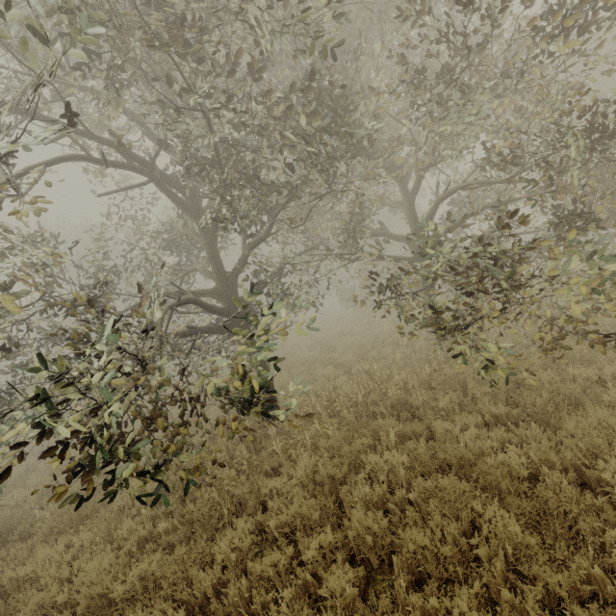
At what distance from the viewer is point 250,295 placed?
8750 mm

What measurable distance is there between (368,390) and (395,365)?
2094 mm

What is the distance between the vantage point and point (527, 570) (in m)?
3.09

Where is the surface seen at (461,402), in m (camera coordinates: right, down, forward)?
(3.27, 2.02, 6.57)

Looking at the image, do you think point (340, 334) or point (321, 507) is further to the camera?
point (340, 334)

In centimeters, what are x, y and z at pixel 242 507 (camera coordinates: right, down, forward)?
(-118, 358, 553)

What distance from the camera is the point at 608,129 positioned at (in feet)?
15.8

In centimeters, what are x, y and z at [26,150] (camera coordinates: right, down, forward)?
(-233, -130, 255)

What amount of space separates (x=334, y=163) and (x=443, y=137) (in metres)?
2.21

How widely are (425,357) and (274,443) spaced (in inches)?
205

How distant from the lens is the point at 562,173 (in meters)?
4.94

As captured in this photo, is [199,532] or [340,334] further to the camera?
[340,334]

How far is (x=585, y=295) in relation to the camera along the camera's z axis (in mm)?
3736

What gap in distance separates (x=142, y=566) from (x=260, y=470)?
256 cm

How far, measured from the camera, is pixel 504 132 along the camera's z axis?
5000 millimetres

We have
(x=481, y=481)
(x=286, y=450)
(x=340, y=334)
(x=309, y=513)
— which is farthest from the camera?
(x=340, y=334)

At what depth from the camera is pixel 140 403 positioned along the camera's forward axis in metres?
3.69

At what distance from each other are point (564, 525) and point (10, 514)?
11302 mm

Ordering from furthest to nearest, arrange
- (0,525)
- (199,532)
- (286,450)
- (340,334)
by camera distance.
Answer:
(340,334)
(0,525)
(286,450)
(199,532)

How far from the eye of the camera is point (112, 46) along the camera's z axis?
4.36m

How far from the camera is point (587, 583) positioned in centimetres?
286

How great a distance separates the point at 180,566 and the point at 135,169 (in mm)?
7304

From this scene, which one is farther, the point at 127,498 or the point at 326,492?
the point at 127,498
